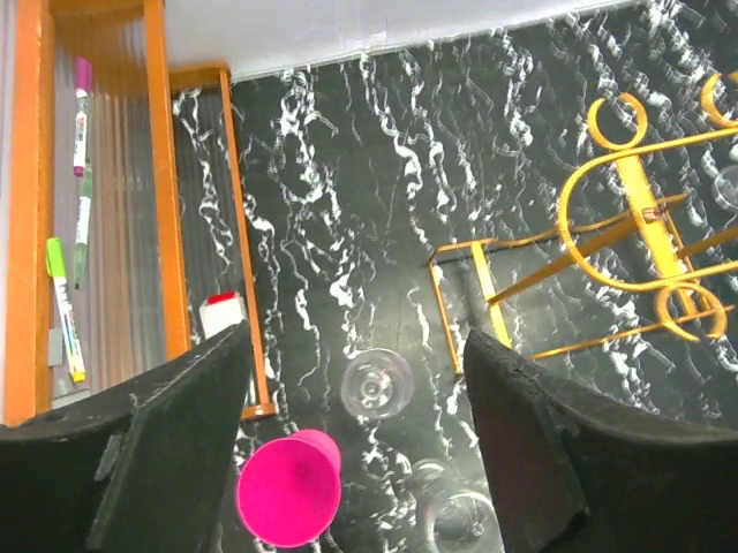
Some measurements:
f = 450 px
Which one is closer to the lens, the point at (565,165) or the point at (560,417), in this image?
the point at (560,417)
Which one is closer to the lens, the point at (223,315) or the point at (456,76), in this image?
the point at (223,315)
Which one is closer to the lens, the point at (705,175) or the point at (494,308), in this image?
the point at (494,308)
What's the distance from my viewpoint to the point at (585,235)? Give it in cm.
about 60.2cm
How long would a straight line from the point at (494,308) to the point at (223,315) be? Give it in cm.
about 32.1cm
